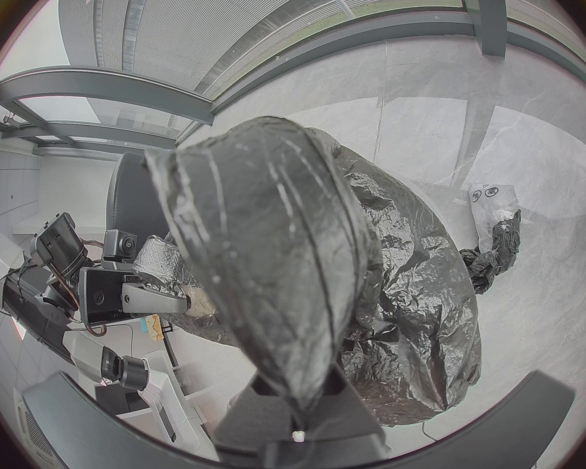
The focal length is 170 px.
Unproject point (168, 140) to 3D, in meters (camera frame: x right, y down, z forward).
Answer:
(-1.702, -1.279, 1.857)

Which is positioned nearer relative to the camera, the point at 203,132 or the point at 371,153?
the point at 371,153

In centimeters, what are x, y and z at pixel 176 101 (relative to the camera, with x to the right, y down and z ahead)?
(-76.5, -87.0, 82.2)

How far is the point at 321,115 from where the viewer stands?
44.8 cm

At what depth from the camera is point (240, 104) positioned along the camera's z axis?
785 mm

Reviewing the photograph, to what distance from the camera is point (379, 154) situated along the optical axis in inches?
13.57

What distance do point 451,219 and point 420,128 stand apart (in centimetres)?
20.2

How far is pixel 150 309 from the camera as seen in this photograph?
110mm

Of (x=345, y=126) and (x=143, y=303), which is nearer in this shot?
(x=143, y=303)

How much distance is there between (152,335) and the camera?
2.11m

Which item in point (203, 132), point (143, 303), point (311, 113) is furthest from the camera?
point (203, 132)

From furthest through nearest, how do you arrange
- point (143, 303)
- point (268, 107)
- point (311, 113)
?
point (268, 107) → point (311, 113) → point (143, 303)

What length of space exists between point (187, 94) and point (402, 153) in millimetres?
1323

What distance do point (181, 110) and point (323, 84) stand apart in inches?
39.75

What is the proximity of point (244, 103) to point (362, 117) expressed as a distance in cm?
70.0

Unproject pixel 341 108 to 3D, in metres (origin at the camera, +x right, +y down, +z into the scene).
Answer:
(0.133, -0.350, 0.404)

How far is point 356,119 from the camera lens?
1.240ft

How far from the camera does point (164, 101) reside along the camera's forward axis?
0.77 meters

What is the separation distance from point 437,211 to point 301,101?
1.741 ft

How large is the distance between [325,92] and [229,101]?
2.367ft

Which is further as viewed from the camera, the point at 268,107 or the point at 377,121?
the point at 268,107

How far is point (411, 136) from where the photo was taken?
0.965 feet

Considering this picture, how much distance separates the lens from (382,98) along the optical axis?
32.6cm
